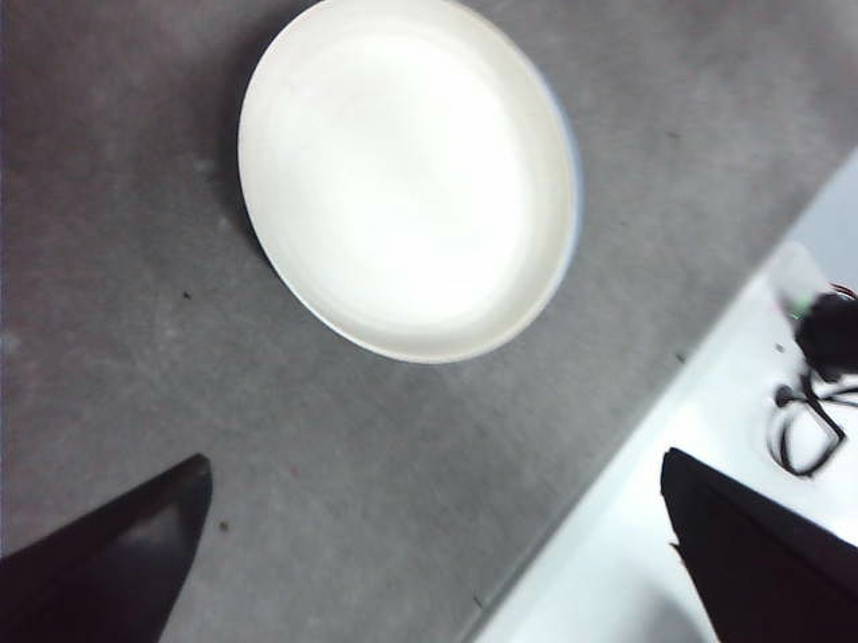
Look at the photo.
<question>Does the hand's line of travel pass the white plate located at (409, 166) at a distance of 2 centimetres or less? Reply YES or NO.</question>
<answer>NO.</answer>
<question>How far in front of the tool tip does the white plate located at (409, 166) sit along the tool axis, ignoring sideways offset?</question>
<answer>26.7 centimetres.</answer>
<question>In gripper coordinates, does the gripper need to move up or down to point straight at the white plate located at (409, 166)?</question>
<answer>Up.</answer>
